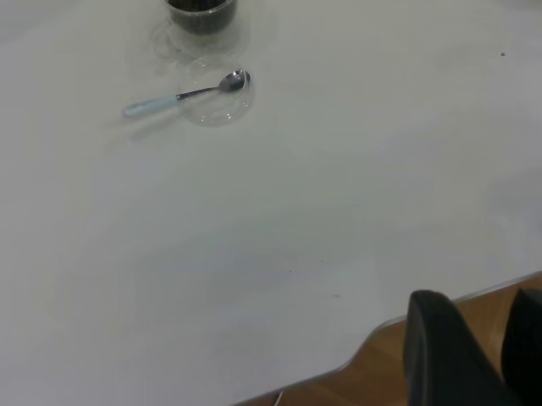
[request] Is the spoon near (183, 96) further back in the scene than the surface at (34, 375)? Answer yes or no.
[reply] yes
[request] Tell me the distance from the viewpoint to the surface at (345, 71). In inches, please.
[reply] 23 inches
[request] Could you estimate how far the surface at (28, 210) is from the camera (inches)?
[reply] 21 inches
